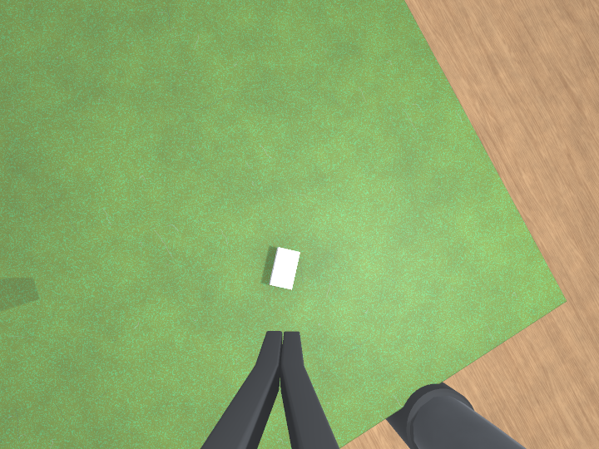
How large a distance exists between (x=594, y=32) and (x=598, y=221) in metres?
0.690

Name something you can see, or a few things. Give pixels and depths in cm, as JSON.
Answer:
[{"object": "block", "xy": [284, 268], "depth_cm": 41.8}]

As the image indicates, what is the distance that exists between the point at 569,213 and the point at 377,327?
1.162m

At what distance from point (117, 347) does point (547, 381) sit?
1.325 metres

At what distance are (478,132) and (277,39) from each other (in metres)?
0.994

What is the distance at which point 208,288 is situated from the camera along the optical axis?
1.394 feet

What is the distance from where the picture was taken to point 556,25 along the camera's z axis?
4.270 feet

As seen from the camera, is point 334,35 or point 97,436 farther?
point 334,35

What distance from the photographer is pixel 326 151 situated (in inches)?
18.01

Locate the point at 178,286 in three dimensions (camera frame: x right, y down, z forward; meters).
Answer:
(-0.140, 0.072, 0.421)

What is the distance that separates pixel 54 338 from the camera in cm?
39.9

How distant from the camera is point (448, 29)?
4.079 feet

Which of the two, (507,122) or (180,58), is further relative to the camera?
(507,122)

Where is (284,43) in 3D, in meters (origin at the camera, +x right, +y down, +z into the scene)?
(-0.020, -0.230, 0.462)

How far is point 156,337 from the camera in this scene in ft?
1.354

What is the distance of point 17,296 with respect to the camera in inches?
15.66

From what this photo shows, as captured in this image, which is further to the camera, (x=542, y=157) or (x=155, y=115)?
(x=542, y=157)

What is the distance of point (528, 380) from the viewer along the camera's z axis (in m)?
1.174
